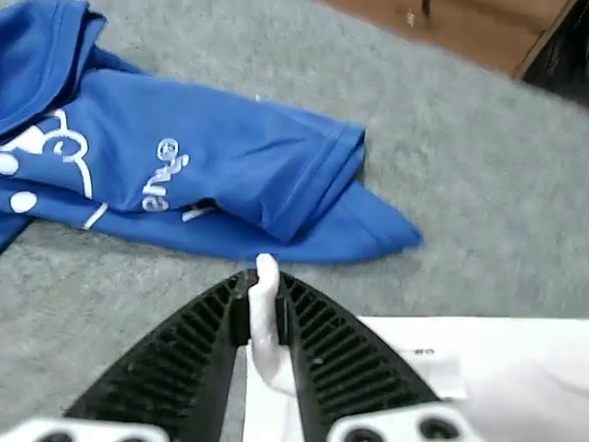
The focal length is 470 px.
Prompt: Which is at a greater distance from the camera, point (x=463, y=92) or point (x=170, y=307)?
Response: point (x=463, y=92)

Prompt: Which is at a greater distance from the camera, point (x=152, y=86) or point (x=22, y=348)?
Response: point (x=152, y=86)

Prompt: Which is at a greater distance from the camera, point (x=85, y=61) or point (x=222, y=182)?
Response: point (x=85, y=61)

